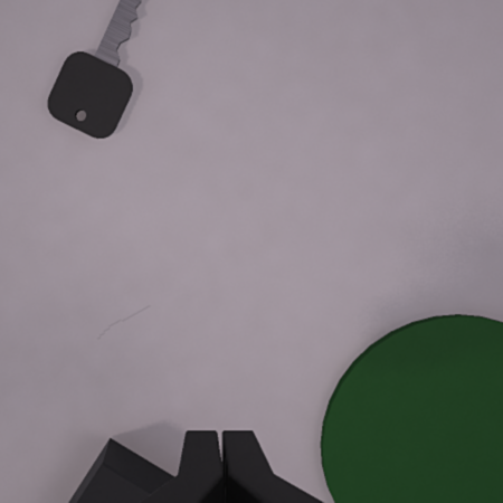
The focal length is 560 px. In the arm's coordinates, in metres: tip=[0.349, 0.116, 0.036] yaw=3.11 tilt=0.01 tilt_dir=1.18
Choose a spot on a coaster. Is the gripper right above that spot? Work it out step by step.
Coaster: at (456, 418)
Going straight down, the gripper lands at: (210, 389)
Error right in the picture ~ 0.092 m
Error up in the picture ~ -0.010 m
Picture right, in the arm's axes = (cos(yaw), sin(yaw)) = (cos(3.11), sin(3.11)) = (-1.000, 0.032)
Picture up, in the arm's axes = (-sin(yaw), cos(yaw)) = (-0.032, -1.000)
Move = error right * picture right + error up * picture up = 0.092 * (-1.000, 0.032) + (-0.010) * (-0.032, -1.000) = (-0.092, 0.013) m
New position = tip + move = (0.349, 0.116) + (-0.092, 0.013) = (0.257, 0.129) m
Distance to move = sqrt((-0.092)**2 + 0.013**2) = 0.093 m
Lined up (within 0.02 m)? 0.093 >= 0.02, so no
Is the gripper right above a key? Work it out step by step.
Key: at (97, 78)
Going straight down, the gripper lands at: (210, 389)
Error right in the picture ~ -0.040 m
Error up in the picture ~ 0.116 m
Picture right, in the arm's axes = (cos(yaw), sin(yaw)) = (cos(3.11), sin(3.11)) = (-1.000, 0.032)
Picture up, in the arm's axes = (-sin(yaw), cos(yaw)) = (-0.032, -1.000)
Move = error right * picture right + error up * picture up = -0.040 * (-1.000, 0.032) + 0.116 * (-0.032, -1.000) = (0.036, -0.117) m
New position = tip + move = (0.349, 0.116) + (0.036, -0.117) = (0.385, -0.001) m
Distance to move = sqrt(0.036**2 + (-0.117)**2) = 0.122 m
Lined up (within 0.02 m)? 0.122 >= 0.02, so no
